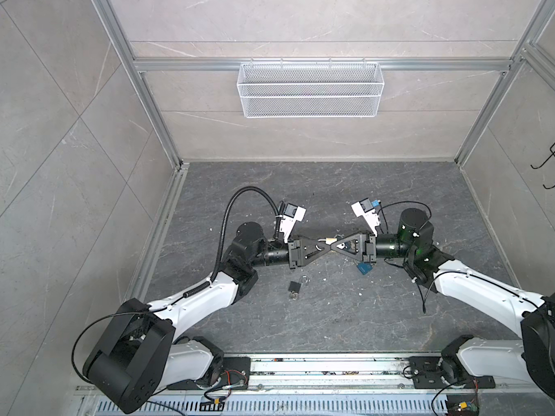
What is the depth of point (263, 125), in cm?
114.2
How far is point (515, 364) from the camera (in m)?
0.50
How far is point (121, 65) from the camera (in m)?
0.91
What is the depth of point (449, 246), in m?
0.99
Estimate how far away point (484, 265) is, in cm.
94.0
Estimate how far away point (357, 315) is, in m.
0.85
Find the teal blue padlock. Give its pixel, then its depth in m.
(364, 268), 0.919 m
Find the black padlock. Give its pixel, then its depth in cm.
(294, 287), 89.1 cm
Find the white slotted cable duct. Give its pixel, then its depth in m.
(157, 405), 0.710 m
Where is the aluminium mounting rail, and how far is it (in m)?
(319, 372), 0.764 m
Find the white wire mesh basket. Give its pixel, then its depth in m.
(261, 95), 0.956 m
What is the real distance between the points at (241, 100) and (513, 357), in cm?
87.5
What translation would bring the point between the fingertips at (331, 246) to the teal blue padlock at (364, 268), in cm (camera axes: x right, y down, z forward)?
11.8, 10.8, 19.9
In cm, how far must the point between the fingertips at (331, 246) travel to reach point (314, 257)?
5.1
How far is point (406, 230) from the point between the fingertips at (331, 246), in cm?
18.3
